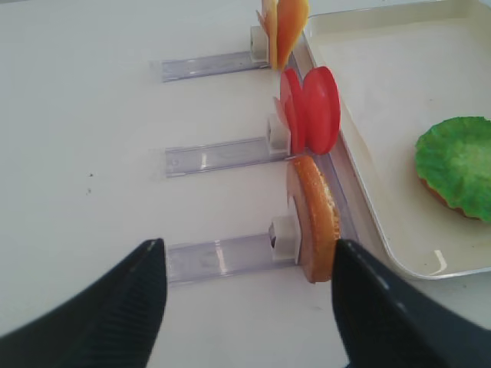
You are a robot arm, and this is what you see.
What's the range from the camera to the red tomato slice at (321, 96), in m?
0.332 metres
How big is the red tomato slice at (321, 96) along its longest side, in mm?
78 millimetres
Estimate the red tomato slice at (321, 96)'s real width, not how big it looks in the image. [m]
0.029 metres
